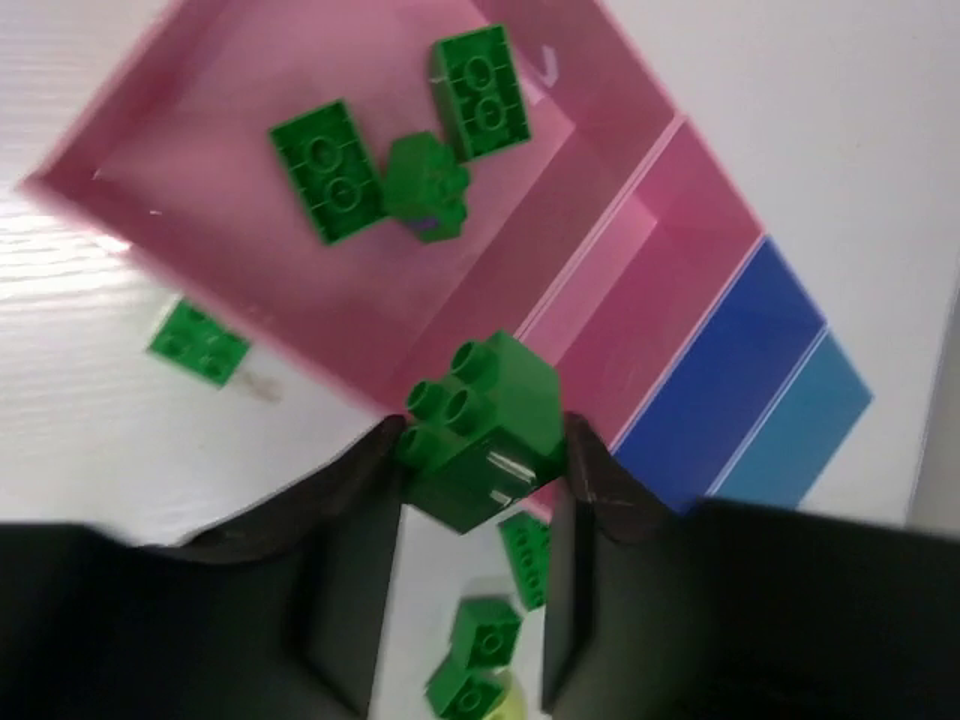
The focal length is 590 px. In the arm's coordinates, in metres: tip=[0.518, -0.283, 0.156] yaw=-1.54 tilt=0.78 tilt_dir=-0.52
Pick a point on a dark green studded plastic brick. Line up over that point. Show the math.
Dark green studded plastic brick: pixel (191, 338)
Spot straight below the gripper: (331, 340)
Offset right in the picture ~ -0.057 m
Offset up in the picture ~ 0.008 m
Picture right, in the arm's axes = (cos(yaw), sin(yaw)) = (cos(-1.54), sin(-1.54)) = (0.031, -1.000)
Picture up, in the arm's axes = (-sin(yaw), cos(yaw)) = (1.000, 0.031)
Move = offset right * picture right + offset up * picture up = -0.057 * (0.031, -1.000) + 0.008 * (1.000, 0.031) = (0.006, 0.057) m
New position = tip + move = (0.518, -0.283) + (0.006, 0.057) = (0.524, -0.226) m
Length of the move = sqrt(0.006**2 + 0.057**2) = 0.057 m
Lined up to begin with (within 0.02 m)? 0.057 >= 0.02, so no
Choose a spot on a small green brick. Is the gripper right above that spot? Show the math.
Small green brick: pixel (485, 633)
Spot straight below the gripper: (331, 340)
Offset right in the picture ~ 0.074 m
Offset up in the picture ~ -0.171 m
Picture right, in the arm's axes = (cos(yaw), sin(yaw)) = (cos(-1.54), sin(-1.54)) = (0.031, -1.000)
Picture up, in the arm's axes = (-sin(yaw), cos(yaw)) = (1.000, 0.031)
Move = offset right * picture right + offset up * picture up = 0.074 * (0.031, -1.000) + (-0.171) * (1.000, 0.031) = (-0.169, -0.079) m
New position = tip + move = (0.518, -0.283) + (-0.169, -0.079) = (0.349, -0.362) m
Length of the move = sqrt((-0.169)**2 + (-0.079)**2) = 0.187 m
Lined up (within 0.02 m)? 0.187 >= 0.02, so no
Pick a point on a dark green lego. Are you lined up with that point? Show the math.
Dark green lego: pixel (321, 149)
Spot straight below the gripper: (331, 340)
Offset right in the picture ~ -0.006 m
Offset up in the picture ~ 0.078 m
Picture right, in the arm's axes = (cos(yaw), sin(yaw)) = (cos(-1.54), sin(-1.54)) = (0.031, -1.000)
Picture up, in the arm's axes = (-sin(yaw), cos(yaw)) = (1.000, 0.031)
Move = offset right * picture right + offset up * picture up = -0.006 * (0.031, -1.000) + 0.078 * (1.000, 0.031) = (0.078, 0.008) m
New position = tip + move = (0.518, -0.283) + (0.078, 0.008) = (0.596, -0.275) m
Length of the move = sqrt(0.078**2 + 0.008**2) = 0.078 m
Lined up (within 0.02 m)? 0.078 >= 0.02, so no
